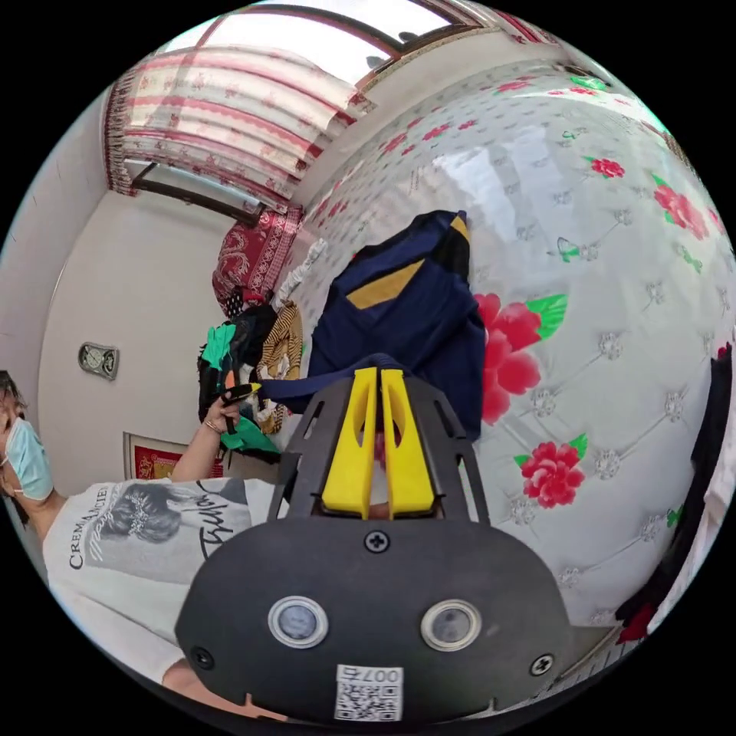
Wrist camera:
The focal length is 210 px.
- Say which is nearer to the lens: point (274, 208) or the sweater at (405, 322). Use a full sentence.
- The nearer to the camera, of point (274, 208) and the sweater at (405, 322), is the sweater at (405, 322).
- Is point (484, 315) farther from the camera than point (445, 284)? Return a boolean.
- false
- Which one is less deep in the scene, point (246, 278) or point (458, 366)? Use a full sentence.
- From the camera's viewpoint, the closer of point (246, 278) and point (458, 366) is point (458, 366).
